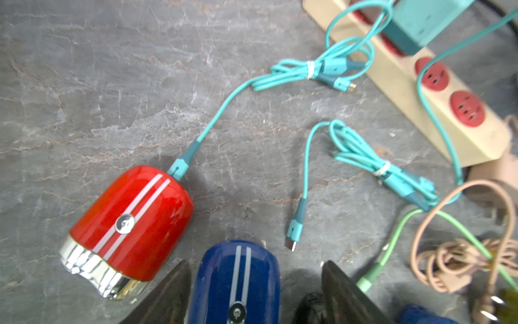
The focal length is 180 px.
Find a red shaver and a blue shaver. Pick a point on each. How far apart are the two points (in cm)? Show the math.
Red shaver: at (132, 221), depth: about 10.8 cm
Blue shaver: at (238, 280), depth: about 10.8 cm
Offset in the image plane: about 7.2 cm
Depth offset = 10.8 - 10.8 = 0.0 cm
Total distance = sqrt(offset in the image plane^2 + depth offset^2) = sqrt(7.2^2 + 0.0^2) = 7.2 cm
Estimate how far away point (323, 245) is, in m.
0.153
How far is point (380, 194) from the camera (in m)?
0.172
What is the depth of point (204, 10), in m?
0.195
